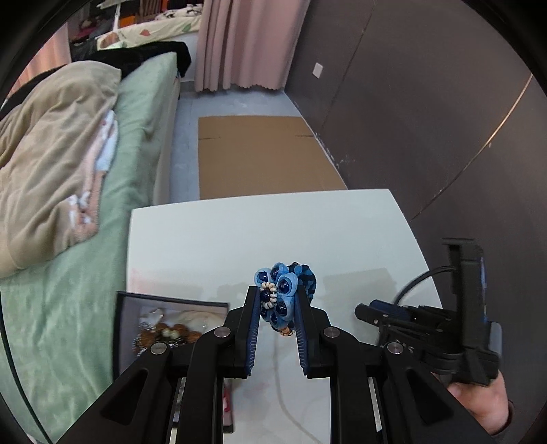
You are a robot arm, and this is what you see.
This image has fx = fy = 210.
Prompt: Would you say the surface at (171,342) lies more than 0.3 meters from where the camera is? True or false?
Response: false

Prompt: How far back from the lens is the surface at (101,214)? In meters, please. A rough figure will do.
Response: ~0.23 meters

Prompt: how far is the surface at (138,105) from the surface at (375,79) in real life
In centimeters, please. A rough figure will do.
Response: ~88 centimeters

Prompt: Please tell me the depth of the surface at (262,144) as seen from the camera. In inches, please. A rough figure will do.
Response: ~41 inches

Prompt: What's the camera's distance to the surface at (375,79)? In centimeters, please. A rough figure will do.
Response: ~62 centimeters

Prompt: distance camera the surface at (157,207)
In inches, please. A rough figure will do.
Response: ~10 inches

